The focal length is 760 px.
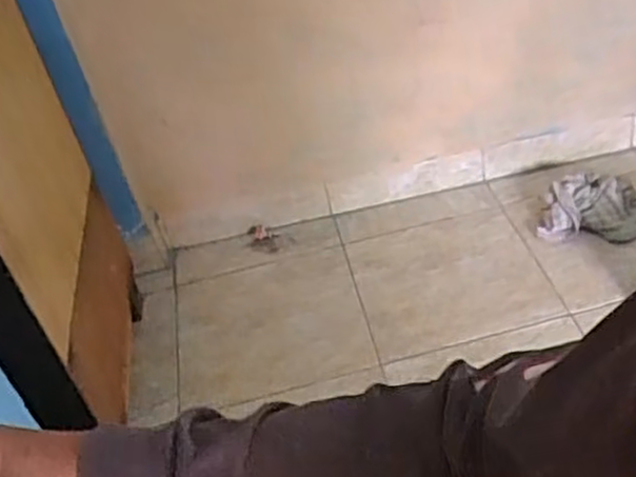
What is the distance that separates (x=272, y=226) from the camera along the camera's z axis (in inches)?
75.60

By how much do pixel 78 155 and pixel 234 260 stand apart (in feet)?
1.57

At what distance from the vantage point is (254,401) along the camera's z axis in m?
1.55

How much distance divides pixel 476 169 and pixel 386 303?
500mm

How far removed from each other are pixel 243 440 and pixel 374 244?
1357mm

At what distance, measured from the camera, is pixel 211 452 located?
48.1 cm

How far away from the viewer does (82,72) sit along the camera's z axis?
149.9cm

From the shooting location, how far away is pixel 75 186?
1.44 meters

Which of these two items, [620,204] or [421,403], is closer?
[421,403]

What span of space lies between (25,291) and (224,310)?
0.64 meters

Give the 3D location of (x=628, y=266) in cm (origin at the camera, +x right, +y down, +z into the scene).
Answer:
(68.9, 6.4, 164.2)

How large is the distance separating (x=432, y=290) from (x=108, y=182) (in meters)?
0.73

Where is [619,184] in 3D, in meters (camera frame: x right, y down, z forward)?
(0.718, -0.127, 1.756)

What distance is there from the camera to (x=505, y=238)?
1.74 m

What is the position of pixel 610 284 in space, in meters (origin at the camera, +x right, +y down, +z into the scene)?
(0.639, 0.102, 1.620)

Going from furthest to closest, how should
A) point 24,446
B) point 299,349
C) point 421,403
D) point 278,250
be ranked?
point 278,250
point 299,349
point 24,446
point 421,403

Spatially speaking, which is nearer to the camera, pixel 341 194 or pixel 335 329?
pixel 335 329

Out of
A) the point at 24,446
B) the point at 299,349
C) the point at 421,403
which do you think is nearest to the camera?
the point at 421,403

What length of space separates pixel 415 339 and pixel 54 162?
2.536 ft

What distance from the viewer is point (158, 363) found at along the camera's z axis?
1.59 m

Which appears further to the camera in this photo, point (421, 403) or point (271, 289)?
point (271, 289)

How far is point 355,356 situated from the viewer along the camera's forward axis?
1.56 m

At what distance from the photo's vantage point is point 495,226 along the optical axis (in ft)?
5.81
